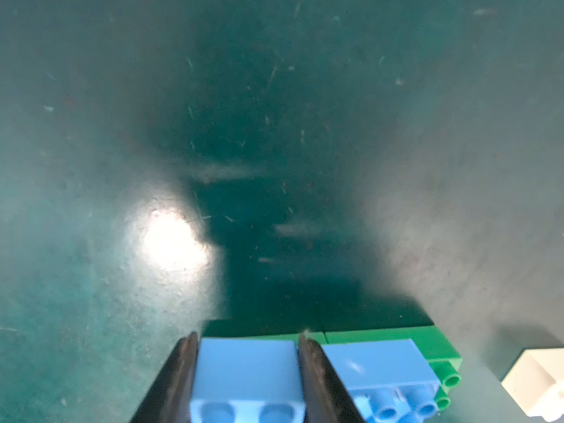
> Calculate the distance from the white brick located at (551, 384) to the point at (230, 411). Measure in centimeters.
About 20.1 centimeters
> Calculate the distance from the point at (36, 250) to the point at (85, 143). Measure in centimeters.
About 4.9 centimeters
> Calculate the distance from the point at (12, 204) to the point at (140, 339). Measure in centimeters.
About 7.8 centimeters
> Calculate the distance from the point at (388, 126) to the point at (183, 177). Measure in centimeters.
About 7.7 centimeters
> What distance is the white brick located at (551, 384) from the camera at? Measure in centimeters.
About 18.5 centimeters
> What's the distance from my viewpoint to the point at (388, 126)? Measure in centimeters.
About 10.8 centimeters
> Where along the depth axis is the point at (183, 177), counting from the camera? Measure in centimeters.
About 10.1 centimeters
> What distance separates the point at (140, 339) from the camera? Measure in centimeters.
About 13.3 centimeters
